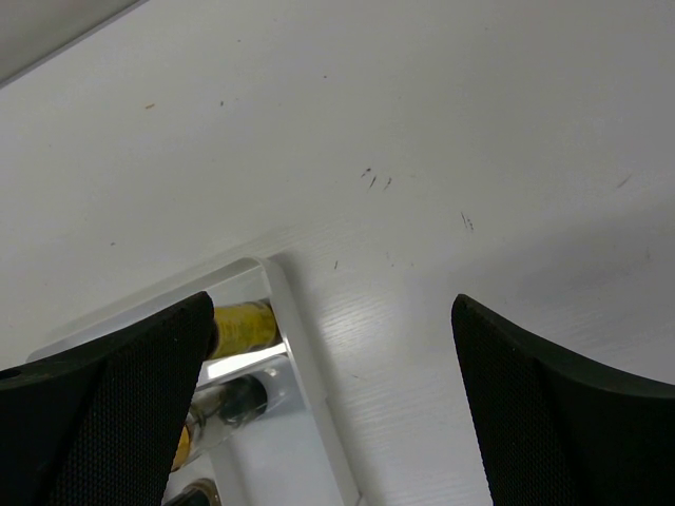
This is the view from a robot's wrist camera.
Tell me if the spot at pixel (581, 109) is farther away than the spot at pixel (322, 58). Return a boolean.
False
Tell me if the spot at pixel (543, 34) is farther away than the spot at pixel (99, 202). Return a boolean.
False
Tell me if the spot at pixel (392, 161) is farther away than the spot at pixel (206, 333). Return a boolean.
True
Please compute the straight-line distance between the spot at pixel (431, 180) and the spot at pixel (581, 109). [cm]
Between the spot at pixel (431, 180) and the spot at pixel (581, 109), the distance is 13.0 centimetres.
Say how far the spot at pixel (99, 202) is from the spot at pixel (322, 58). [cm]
The actual distance between the spot at pixel (99, 202) and the spot at pixel (322, 58) is close to 28.0 centimetres.
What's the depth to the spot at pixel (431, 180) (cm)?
From the viewpoint of this photo, the spot at pixel (431, 180) is 35.4 centimetres away.
